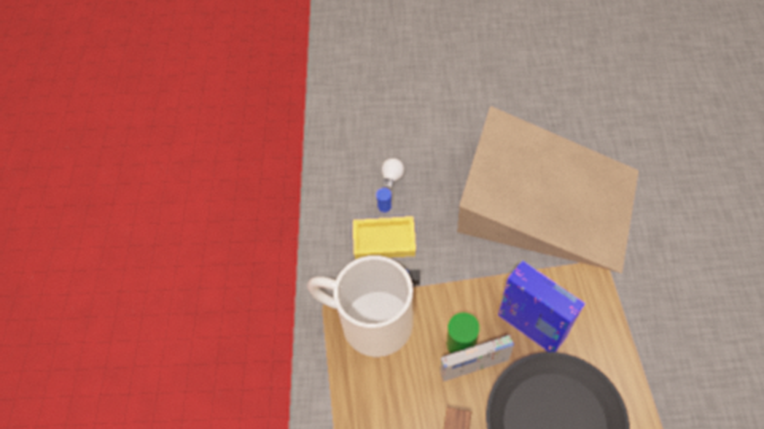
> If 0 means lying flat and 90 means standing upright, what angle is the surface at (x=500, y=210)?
17 degrees
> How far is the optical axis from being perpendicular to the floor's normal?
58 degrees
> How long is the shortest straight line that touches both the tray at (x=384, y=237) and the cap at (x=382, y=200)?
0.7 inches
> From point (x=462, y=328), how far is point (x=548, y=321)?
3.4 inches
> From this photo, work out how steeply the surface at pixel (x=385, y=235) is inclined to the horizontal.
0 degrees
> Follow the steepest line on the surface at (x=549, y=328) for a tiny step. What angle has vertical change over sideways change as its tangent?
90 degrees
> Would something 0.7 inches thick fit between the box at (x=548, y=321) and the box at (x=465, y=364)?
Yes
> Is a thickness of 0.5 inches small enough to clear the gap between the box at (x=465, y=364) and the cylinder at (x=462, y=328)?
No
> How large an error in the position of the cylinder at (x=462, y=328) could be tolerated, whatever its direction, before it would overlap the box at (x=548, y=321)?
1.4 inches
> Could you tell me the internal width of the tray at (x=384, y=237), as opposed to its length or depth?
1.5 inches
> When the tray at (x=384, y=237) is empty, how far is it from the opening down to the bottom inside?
0.4 inches
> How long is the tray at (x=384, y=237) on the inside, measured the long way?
2.5 inches
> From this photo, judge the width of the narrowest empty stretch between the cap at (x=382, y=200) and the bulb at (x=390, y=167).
0.4 inches
